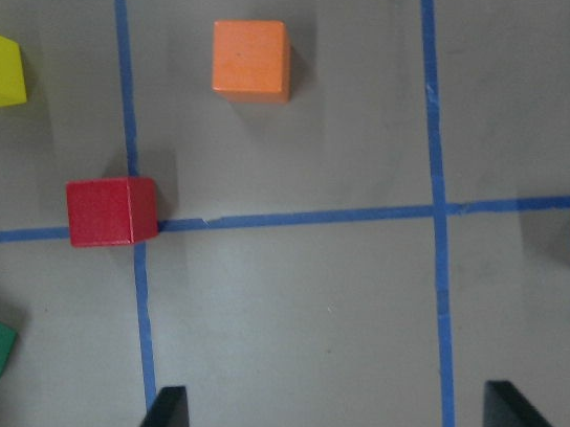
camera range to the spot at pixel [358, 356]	15.5 in.
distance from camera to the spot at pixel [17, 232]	16.5 in.
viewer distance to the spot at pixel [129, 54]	15.7 in.
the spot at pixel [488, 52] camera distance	14.5 in.
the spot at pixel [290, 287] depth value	15.6 in.
